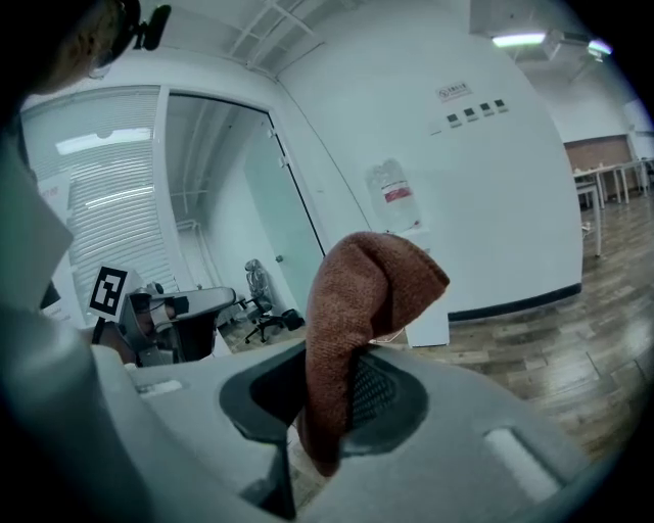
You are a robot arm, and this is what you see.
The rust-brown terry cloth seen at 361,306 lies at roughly 8.6 cm from the camera.
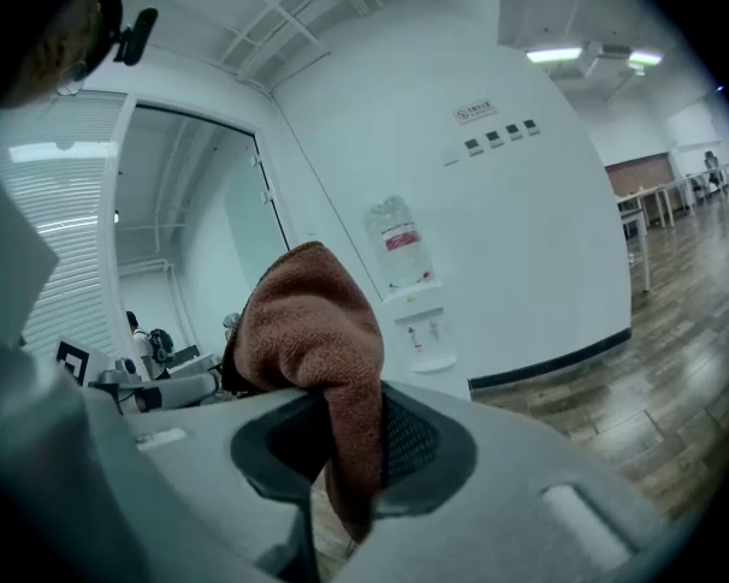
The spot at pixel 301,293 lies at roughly 9.3 cm from the camera.
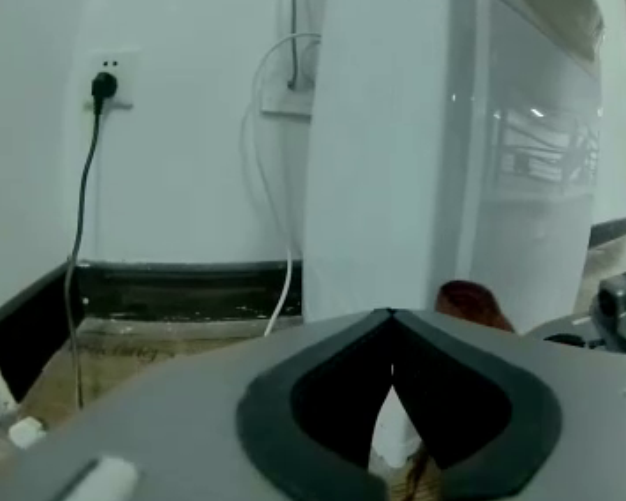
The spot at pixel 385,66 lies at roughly 16.9 cm from the camera.
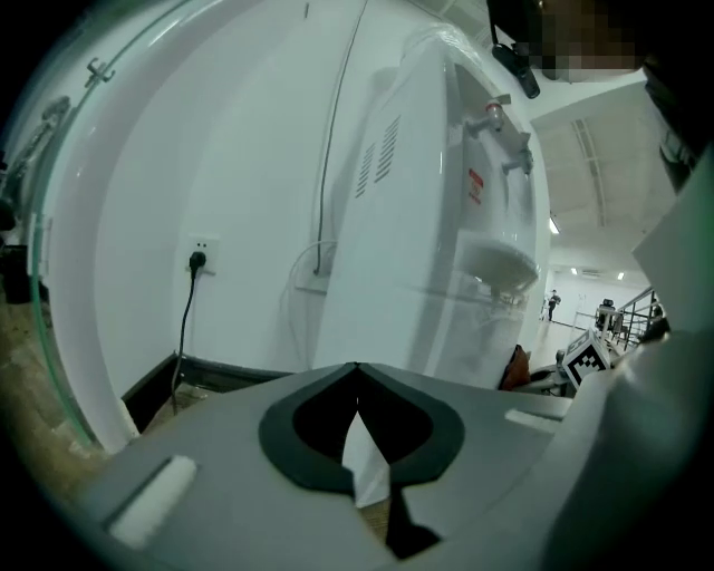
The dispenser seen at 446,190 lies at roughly 12.2 cm from the camera.
